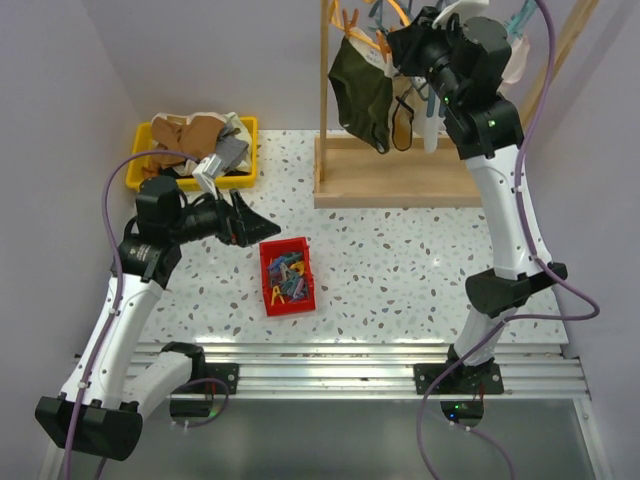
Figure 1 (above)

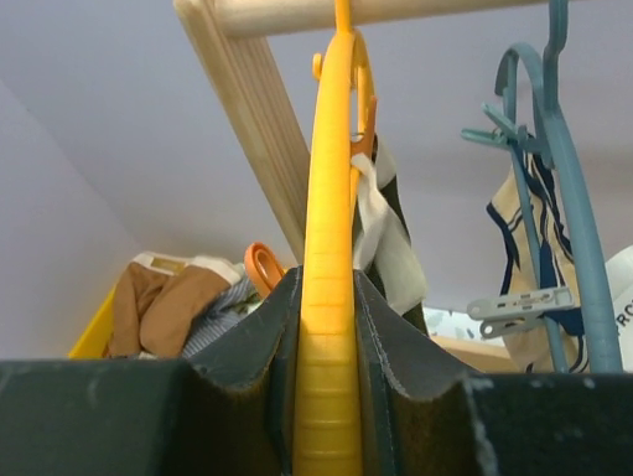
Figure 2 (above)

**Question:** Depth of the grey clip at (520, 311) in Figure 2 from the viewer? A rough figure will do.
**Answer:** 26 cm.

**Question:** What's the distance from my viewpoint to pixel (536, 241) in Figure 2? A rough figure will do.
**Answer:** 29 cm.

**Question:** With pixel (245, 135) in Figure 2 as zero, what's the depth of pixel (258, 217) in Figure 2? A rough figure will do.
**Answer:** 46 cm.

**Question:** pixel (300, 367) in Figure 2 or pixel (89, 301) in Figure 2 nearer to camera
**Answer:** Pixel (300, 367) in Figure 2.

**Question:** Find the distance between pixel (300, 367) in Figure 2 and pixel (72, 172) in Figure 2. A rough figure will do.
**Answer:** 86 cm.

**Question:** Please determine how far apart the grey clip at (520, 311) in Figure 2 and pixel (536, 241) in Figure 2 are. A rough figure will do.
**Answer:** 5 cm.

